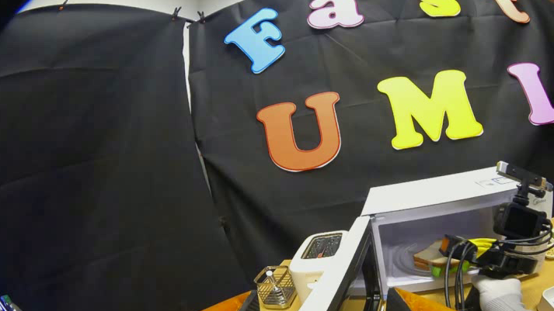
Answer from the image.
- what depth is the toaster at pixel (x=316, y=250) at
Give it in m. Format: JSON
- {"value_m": 0.494}
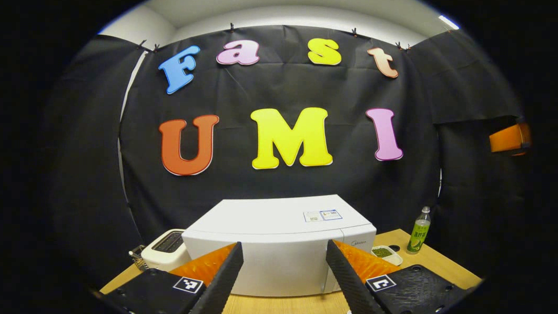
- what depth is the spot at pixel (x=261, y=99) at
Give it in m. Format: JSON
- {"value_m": 0.716}
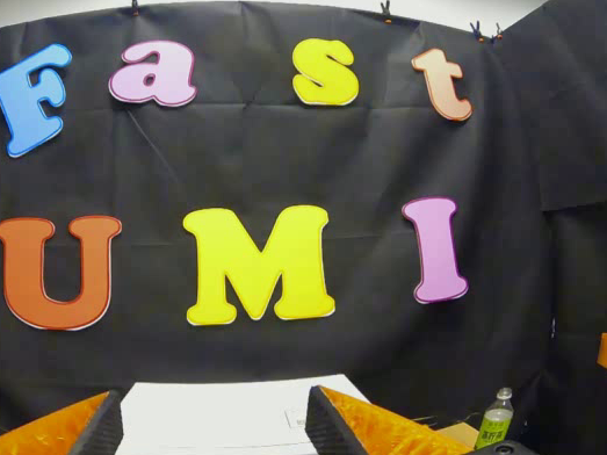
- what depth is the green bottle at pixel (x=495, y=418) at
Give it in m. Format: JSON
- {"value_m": 0.533}
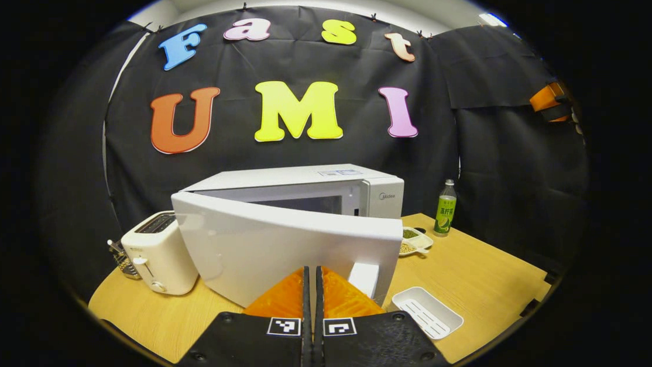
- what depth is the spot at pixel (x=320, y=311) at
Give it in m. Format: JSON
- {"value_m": 0.076}
